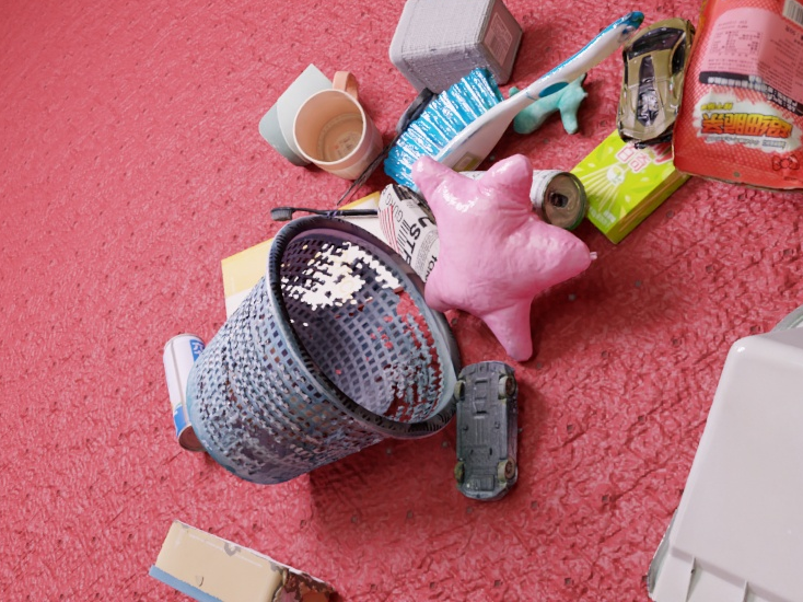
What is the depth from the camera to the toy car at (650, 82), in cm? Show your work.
Opposite edges: (662, 20), (638, 146)
Actual size across the view ≈ 11.7 cm
Size in pixels = √((662 − 638)² + (146 − 20)²) = 128 px
Focal length ≈ 1000 px
Distance from the camera = focal length × actual size ÷ size in pixels = 1000 × 11.7 ÷ 128 = 91.4 cm
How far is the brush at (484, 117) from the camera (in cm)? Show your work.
Opposite edges: (418, 191), (632, 12)
Actual size across the view ≈ 28.3 cm
Size in pixels = √((632 − 418)² + (191 − 12)²) = 279 px
Distance from the camera = focal length × actual size ÷ size in pixels = 1000 × 28.3 ÷ 279 = 101.4 cm
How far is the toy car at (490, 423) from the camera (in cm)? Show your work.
Opposite edges: (489, 361), (484, 500)
Actual size across the view ≈ 12.0 cm
Size in pixels = √((489 − 484)² + (500 − 361)²) = 139 px
Distance from the camera = focal length × actual size ÷ size in pixels = 1000 × 12.0 ÷ 139 = 86.3 cm
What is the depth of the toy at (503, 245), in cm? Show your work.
Opposite edges: (517, 154), (517, 362)
Actual size across the view ≈ 18.4 cm
Size in pixels = 362 − 154 = 208 px
Distance from the camera = focal length × actual size ÷ size in pixels = 1000 × 18.4 ÷ 208 = 88.5 cm
